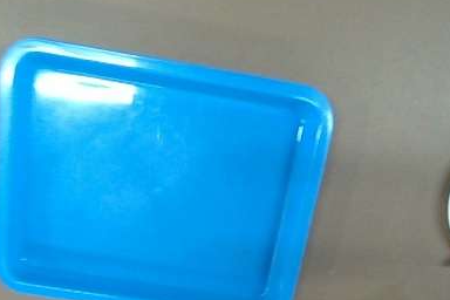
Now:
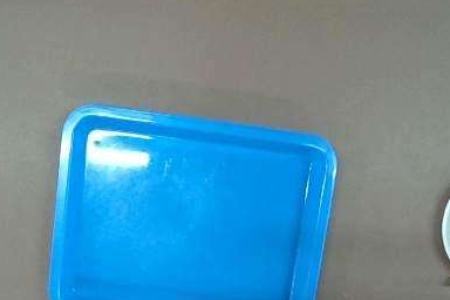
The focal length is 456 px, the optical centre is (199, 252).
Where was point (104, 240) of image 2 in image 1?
[57, 203]
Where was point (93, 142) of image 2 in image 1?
[40, 85]
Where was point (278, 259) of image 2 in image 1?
[258, 231]
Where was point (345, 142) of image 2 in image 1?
[345, 95]
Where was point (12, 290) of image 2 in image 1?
out of view
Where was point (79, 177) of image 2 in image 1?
[24, 127]
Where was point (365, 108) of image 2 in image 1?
[372, 53]
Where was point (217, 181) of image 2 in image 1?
[190, 137]
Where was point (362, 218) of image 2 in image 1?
[359, 187]
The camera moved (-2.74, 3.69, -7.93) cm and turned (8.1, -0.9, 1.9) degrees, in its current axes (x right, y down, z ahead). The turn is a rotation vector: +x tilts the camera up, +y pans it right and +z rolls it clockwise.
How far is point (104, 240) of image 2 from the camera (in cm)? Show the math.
Same point in image 1: (57, 203)
Lens distortion: small
Without the rotation = (57, 203) rotated by (-8.1, 0.9, -1.9) degrees = (65, 272)
Disparity in x = 65 - 104 = -39 px
Pixels from centre = 65 - 199 = -134 px
Depth = (focal length * move right - pixels from centre * move ahead) / disparity = (456 * (-2.74) - (-134) * (-7.93)) / (-39) = (-1249.44 - 1062.62) / (-39) = -2312.06 / (-39) = 59.3 cm
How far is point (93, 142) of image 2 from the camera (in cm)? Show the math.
Same point in image 1: (40, 85)
Lens distortion: small
Without the rotation = (40, 85) rotated by (-8.1, 0.9, -1.9) degrees = (50, 161)
Disparity in x = 50 - 93 = -43 px
Pixels from centre = 50 - 199 = -149 px
Depth = (focal length * move right - pixels from centre * move ahead) / disparity = (456 * (-2.74) - (-149) * (-7.93)) / (-43) = (-1249.44 - 1181.57) / (-43) = -2431.01 / (-43) = 56.5 cm
